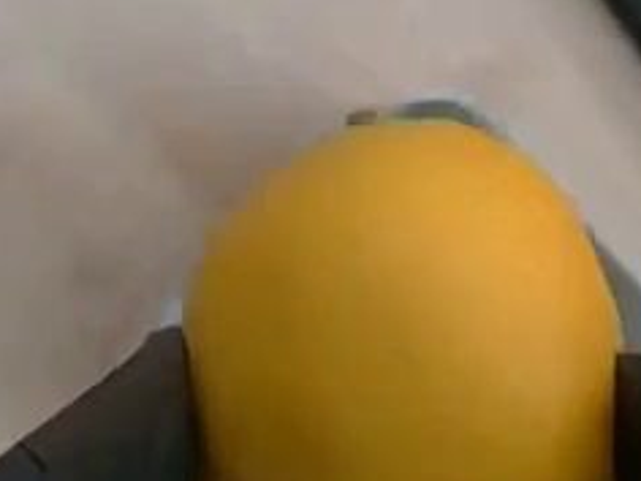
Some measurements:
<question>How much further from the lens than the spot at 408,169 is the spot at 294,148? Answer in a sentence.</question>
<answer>Taking the spot at 408,169 as the reference, the spot at 294,148 is farther away by 0.201 m.</answer>
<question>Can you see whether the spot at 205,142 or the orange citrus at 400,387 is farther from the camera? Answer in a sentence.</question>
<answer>Comparing how far the spot at 205,142 and the orange citrus at 400,387 are from the camera, the farther is the spot at 205,142.</answer>
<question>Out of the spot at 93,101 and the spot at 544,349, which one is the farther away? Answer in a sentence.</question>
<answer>In terms of distance to the camera, between the spot at 93,101 and the spot at 544,349 the larger belongs to the spot at 93,101.</answer>
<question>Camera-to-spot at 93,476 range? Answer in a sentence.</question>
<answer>The depth of the spot at 93,476 is 0.070 m.</answer>
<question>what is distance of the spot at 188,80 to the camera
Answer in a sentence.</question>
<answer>Seen from the camera, the spot at 188,80 lies at a depth of 0.286 m.</answer>
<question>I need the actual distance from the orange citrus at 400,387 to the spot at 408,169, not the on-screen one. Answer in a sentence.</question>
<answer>The estimated distance from the spot at 408,169 to the orange citrus at 400,387 is 0.025 m.</answer>
